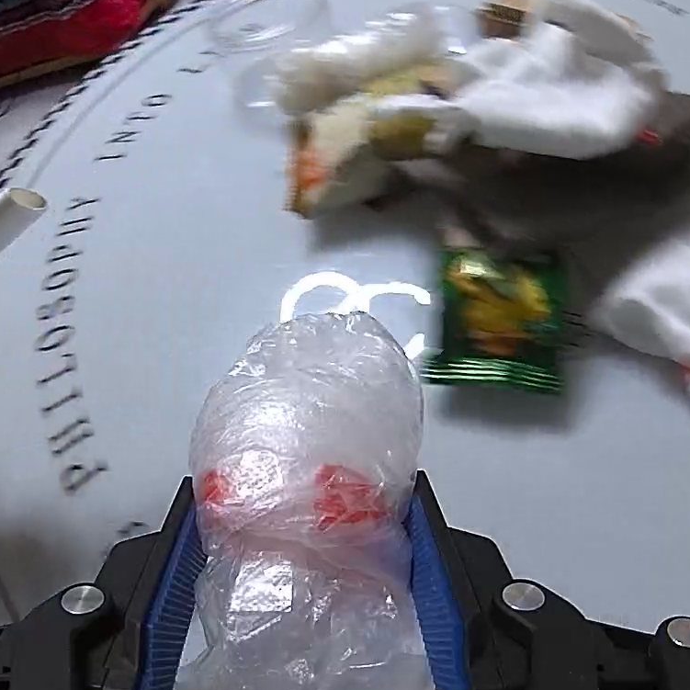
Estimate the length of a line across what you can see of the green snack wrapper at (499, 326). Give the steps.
True size ≈ 4.7 cm
Edges: (491, 385), (509, 259)
Apparent size = sqrt((509 - 491)^2 + (385 - 259)^2) = 127 px
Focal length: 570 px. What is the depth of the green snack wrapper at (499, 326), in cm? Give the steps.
Depth = focal length * true size / apparent size = 570 * 4.7 / 127 = 21.1 cm
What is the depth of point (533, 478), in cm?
19.4
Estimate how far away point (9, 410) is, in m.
0.275
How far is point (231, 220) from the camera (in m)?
0.300
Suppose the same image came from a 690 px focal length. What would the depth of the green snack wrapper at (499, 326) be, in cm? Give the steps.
Depth = focal length * true size / apparent size = 690 * 4.7 / 127 = 25.5 cm
